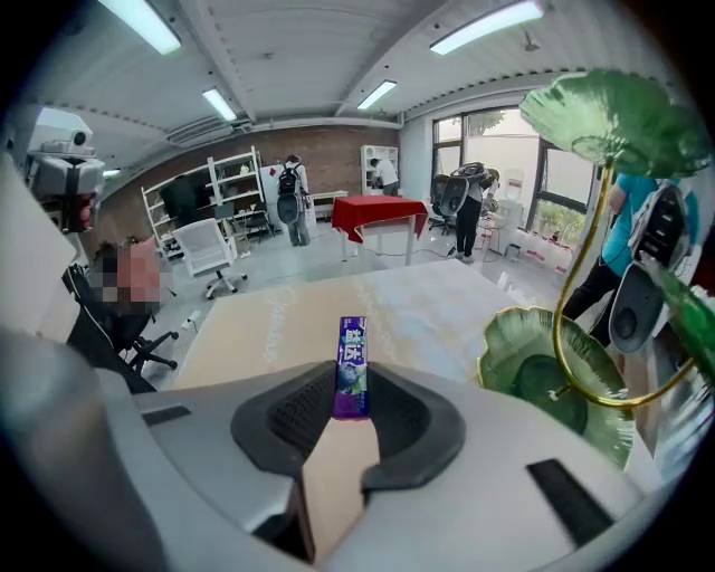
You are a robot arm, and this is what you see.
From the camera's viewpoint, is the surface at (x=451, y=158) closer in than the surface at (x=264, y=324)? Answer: no
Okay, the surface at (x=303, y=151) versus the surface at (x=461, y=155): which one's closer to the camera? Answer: surface at (x=461, y=155)
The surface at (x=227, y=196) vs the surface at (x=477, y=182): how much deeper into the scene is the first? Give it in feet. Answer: 5.7
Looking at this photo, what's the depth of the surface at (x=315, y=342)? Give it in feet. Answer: 0.7
